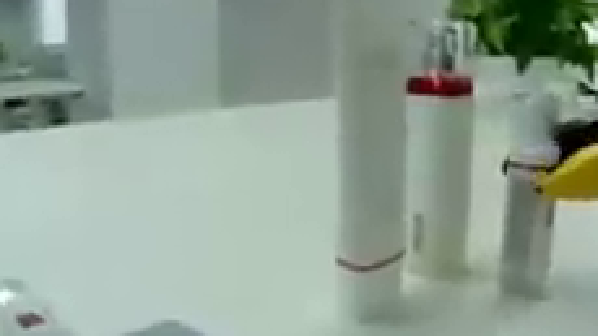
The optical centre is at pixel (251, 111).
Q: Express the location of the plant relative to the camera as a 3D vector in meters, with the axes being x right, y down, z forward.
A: (0.530, -0.241, 0.966)
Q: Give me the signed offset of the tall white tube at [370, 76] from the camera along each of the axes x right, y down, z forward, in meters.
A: (0.055, -0.029, 0.272)
